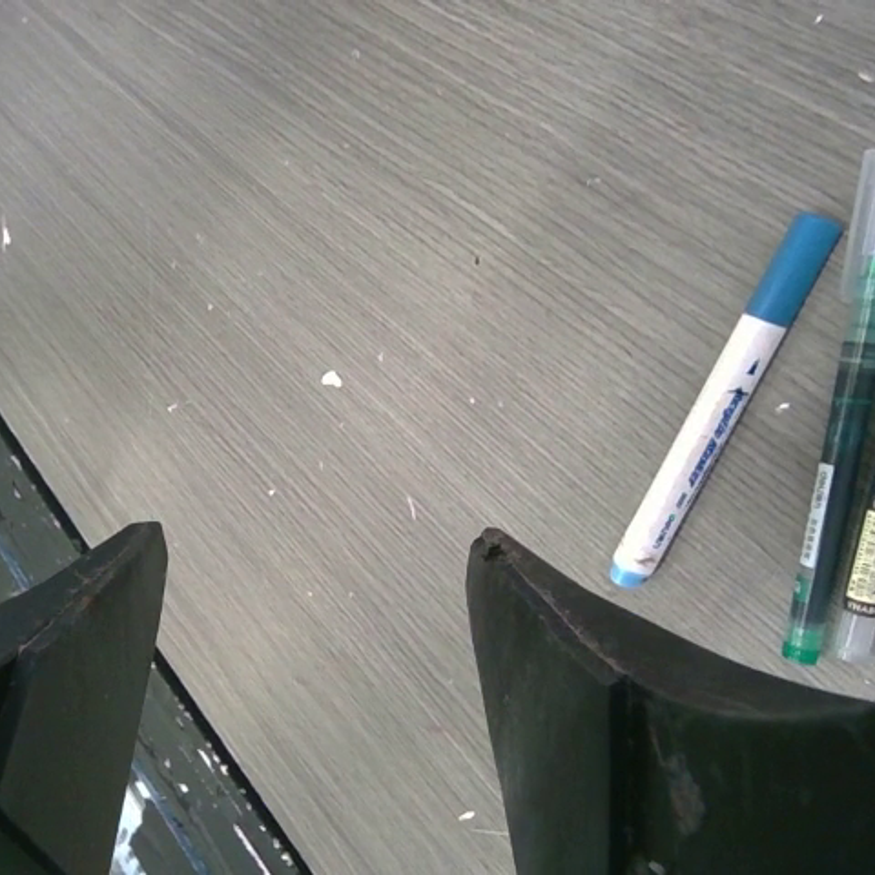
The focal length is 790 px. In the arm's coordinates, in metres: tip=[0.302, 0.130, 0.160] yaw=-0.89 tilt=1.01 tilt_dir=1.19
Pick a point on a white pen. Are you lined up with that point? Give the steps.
White pen: at (810, 241)
Spot straight below the gripper: (588, 484)
Error right in the picture ≈ 0.066 m
Error up in the picture ≈ 0.072 m
Picture right, in the arm's axes = (cos(yaw), sin(yaw)) = (cos(-0.89), sin(-0.89)) = (0.629, -0.777)
Picture up, in the arm's axes = (-sin(yaw), cos(yaw)) = (0.777, 0.629)
Move = error right × picture right + error up × picture up = 0.066 × (0.629, -0.777) + 0.072 × (0.777, 0.629) = (0.097, -0.006) m
New position = tip + move = (0.302, 0.130) + (0.097, -0.006) = (0.399, 0.124) m
Distance to move = √(0.097² + (-0.006)²) = 0.097 m
Lined up (within 0.02 m)? 0.097 ≥ 0.02, so no
